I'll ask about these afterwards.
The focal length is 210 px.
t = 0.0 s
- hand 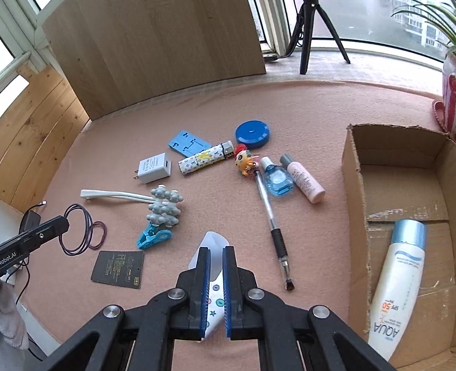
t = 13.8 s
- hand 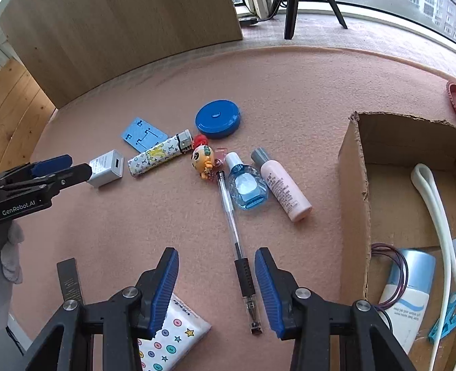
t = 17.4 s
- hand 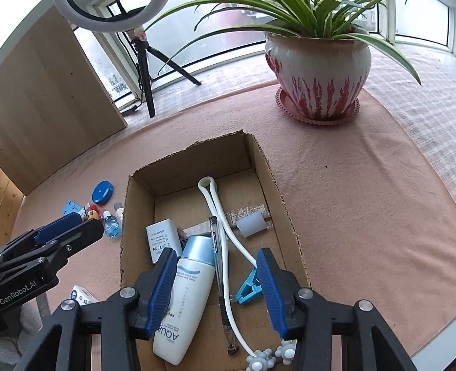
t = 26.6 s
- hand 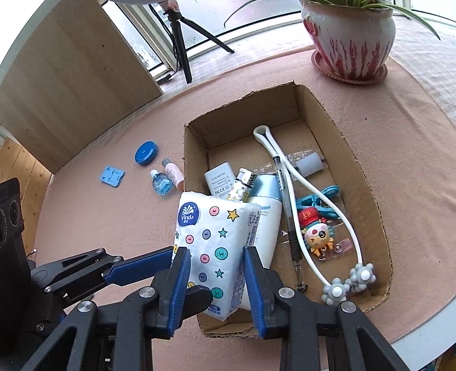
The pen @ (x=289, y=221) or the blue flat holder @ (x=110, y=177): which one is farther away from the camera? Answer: Depth comparison of the pen @ (x=289, y=221) and the blue flat holder @ (x=110, y=177): the farther is the blue flat holder.
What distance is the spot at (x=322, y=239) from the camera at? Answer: The depth of the spot at (x=322, y=239) is 18.1 centimetres.
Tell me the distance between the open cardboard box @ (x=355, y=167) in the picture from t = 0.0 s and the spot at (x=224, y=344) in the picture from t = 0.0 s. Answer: The estimated distance from the spot at (x=224, y=344) in the picture from t = 0.0 s to the open cardboard box @ (x=355, y=167) in the picture from t = 0.0 s is 21.2 centimetres.
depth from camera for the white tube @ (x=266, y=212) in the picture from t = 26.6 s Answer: From the look of it, the white tube @ (x=266, y=212) in the picture from t = 26.6 s is 20.8 centimetres from the camera.
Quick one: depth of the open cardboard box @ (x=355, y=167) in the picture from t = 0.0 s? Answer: The distance from the camera to the open cardboard box @ (x=355, y=167) in the picture from t = 0.0 s is 16.7 centimetres.
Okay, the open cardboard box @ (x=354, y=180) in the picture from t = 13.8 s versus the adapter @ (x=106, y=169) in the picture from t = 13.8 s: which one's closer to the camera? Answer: Comparing the open cardboard box @ (x=354, y=180) in the picture from t = 13.8 s and the adapter @ (x=106, y=169) in the picture from t = 13.8 s, the smaller distance from the camera belongs to the open cardboard box.
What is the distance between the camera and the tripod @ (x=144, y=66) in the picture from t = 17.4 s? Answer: The tripod @ (x=144, y=66) in the picture from t = 17.4 s has a depth from the camera of 38.7 centimetres.
